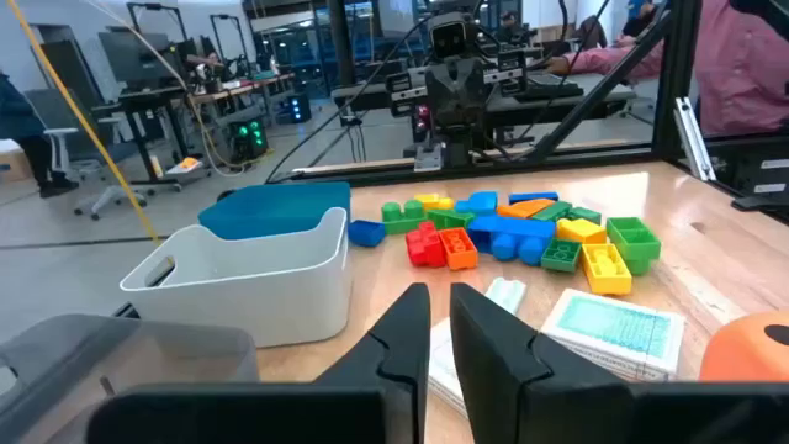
Suppose a robot must pull the card located at (613, 327), not push it, so it ends up further off-centre in the image. Which side of the card located at (613, 327) should the gripper hold, left or right? right
With pixel rows counted downward from the top edge, which has the larger row number, the card located at (613, 327) or the bricks? the card
With y measured downward from the top of the image, whose center has the higher y number, the bricks or the card located at (613, 327)? the card
